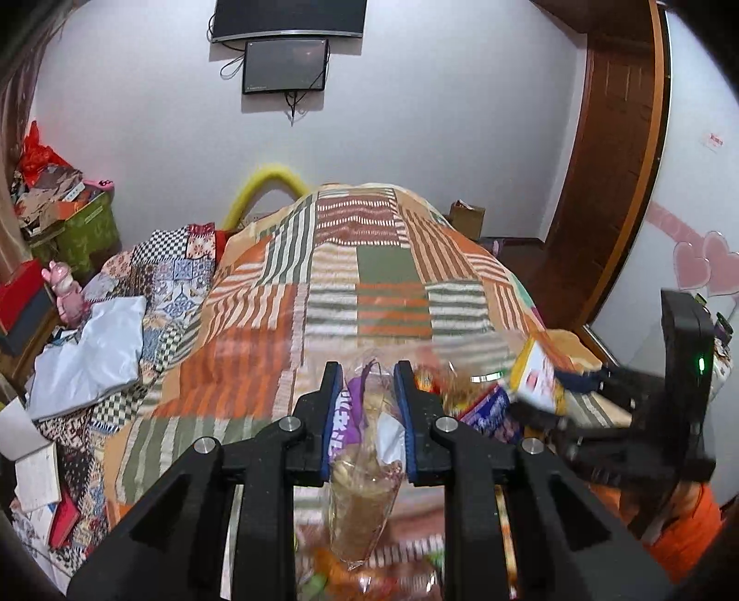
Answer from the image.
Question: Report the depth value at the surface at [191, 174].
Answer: 117.0 centimeters

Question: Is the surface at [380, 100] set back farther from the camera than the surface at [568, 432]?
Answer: yes

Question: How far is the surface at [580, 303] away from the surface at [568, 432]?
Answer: 202.3 centimeters

